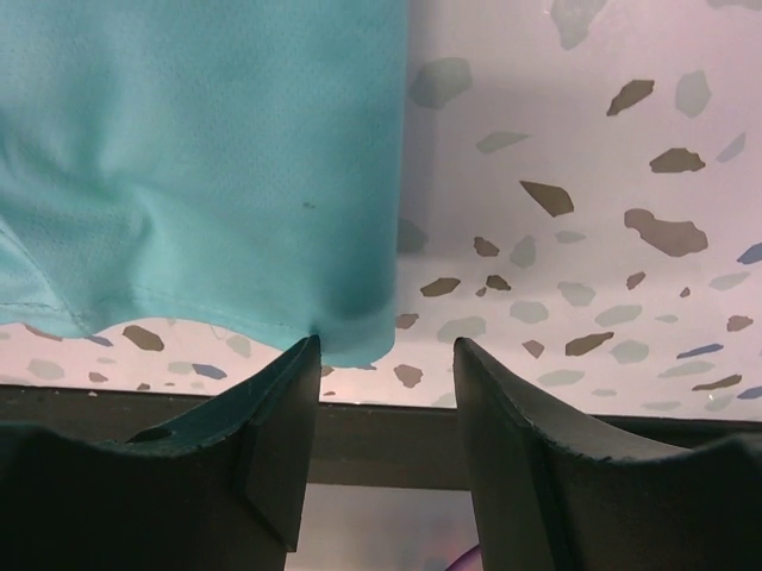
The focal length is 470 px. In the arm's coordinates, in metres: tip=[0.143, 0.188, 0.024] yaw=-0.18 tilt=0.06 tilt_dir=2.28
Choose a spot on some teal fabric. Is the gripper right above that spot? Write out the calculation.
Teal fabric: at (203, 151)
Spot straight below the gripper: (387, 327)
Gap right in the picture ≈ -0.041 m
Gap up in the picture ≈ 0.067 m
Picture right, in the arm's axes = (cos(yaw), sin(yaw)) = (cos(-0.18), sin(-0.18)) = (0.984, -0.179)
Picture up, in the arm's axes = (-sin(yaw), cos(yaw)) = (0.179, 0.984)
Move = gap right · picture right + gap up · picture up = -0.041 · (0.984, -0.179) + 0.067 · (0.179, 0.984) = (-0.028, 0.073) m
Target = tip + move = (0.143, 0.188) + (-0.028, 0.073) = (0.115, 0.261) m
Length of the move = √((-0.028)² + 0.073²) = 0.078 m
Lined up (within 0.02 m)? 0.078 ≥ 0.02, so no
